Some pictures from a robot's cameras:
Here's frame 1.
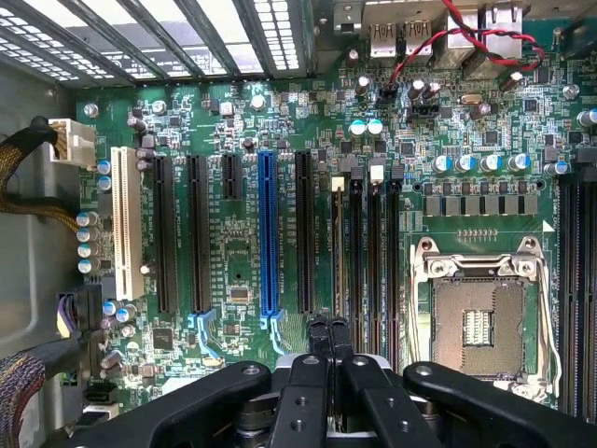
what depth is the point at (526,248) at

0.200 m.

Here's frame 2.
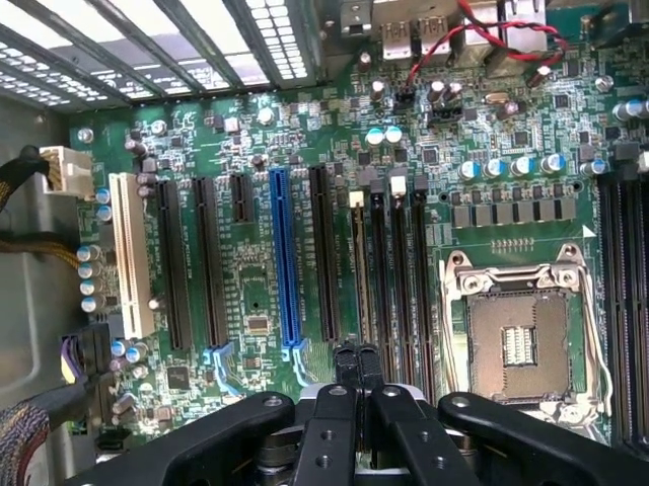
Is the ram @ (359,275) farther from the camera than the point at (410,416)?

Yes.

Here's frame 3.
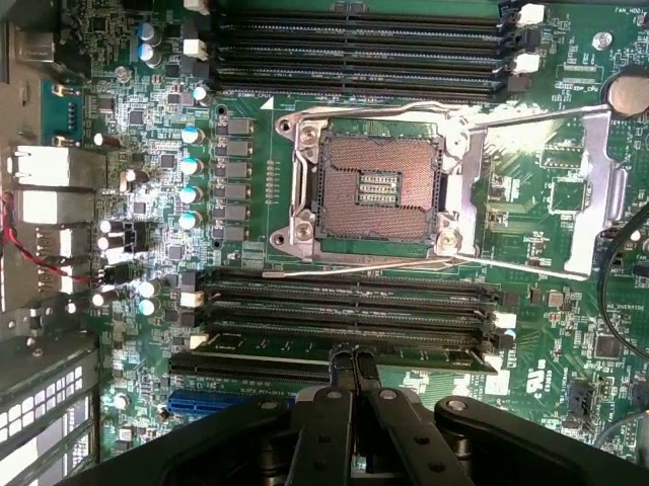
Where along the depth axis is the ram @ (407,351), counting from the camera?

0.192 m.

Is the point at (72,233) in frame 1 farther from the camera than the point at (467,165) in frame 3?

Yes.

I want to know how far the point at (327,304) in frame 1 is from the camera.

0.211 m.

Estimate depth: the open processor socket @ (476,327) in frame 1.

0.205 m.

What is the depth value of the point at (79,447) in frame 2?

0.217 m.

